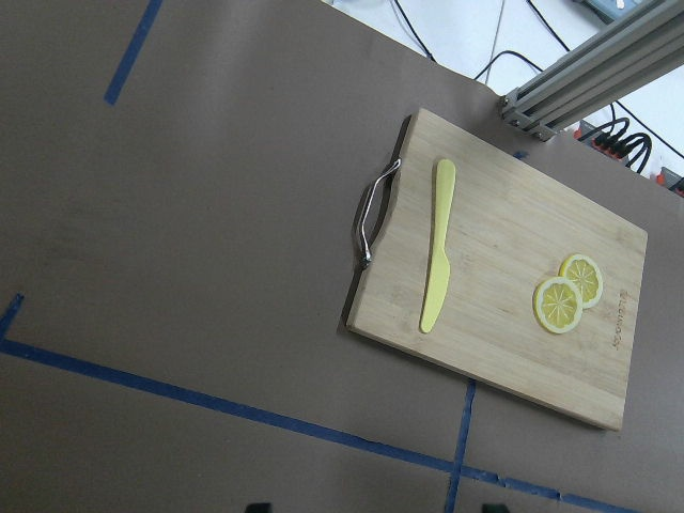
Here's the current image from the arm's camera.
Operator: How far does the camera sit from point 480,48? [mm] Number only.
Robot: 717
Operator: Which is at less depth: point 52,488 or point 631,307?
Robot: point 52,488
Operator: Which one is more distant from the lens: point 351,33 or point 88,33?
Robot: point 351,33
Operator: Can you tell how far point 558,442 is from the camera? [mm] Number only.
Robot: 517
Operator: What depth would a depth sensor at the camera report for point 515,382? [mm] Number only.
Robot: 493
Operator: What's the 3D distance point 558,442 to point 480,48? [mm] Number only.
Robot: 535
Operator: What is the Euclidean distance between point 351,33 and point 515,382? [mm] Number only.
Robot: 390
